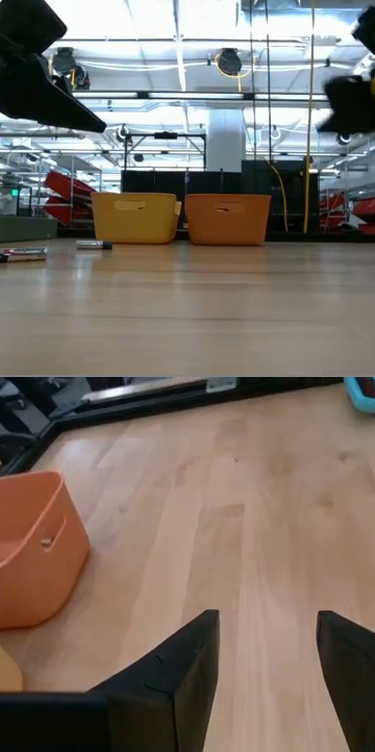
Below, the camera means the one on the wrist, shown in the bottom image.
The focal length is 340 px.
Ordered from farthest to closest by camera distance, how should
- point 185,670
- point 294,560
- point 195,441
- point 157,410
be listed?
point 157,410 → point 195,441 → point 294,560 → point 185,670

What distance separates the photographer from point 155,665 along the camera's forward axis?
69 mm

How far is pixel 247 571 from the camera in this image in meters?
0.294

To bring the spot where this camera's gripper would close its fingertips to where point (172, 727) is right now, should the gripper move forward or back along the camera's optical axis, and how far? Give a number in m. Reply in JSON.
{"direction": "back", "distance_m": 0.050}

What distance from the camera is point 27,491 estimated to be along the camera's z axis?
37.1 cm

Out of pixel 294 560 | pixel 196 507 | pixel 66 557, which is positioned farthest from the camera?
pixel 196 507

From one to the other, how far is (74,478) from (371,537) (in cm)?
40.8

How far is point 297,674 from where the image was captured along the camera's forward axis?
21.8 cm

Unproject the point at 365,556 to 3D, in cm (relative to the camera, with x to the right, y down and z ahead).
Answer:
(15.0, -0.7, 26.5)

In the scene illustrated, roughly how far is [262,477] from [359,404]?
0.565 ft

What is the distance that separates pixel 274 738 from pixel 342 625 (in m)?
0.142

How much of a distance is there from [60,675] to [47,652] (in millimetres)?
31

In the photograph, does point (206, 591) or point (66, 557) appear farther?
point (66, 557)

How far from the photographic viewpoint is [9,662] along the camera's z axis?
0.270 metres

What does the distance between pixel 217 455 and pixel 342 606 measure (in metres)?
0.282

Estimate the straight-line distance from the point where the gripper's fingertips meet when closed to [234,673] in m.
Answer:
0.139

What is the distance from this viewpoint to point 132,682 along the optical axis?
6.2 cm

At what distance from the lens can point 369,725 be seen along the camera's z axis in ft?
0.223

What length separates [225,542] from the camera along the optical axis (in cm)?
32.8

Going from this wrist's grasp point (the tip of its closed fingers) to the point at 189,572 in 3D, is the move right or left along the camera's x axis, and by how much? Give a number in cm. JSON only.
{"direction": "left", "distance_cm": 2.5}

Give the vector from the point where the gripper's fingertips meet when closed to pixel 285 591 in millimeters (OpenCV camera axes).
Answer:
(52, 2, 160)

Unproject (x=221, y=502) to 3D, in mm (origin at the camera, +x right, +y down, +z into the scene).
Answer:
(39, -69, 375)

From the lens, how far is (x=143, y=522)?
0.390 m

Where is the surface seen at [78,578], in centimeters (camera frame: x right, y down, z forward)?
(-10.5, 1.4, 35.5)

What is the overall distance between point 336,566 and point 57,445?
1.732 feet

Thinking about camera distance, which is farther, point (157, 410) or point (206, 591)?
point (157, 410)

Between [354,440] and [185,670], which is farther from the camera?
[354,440]
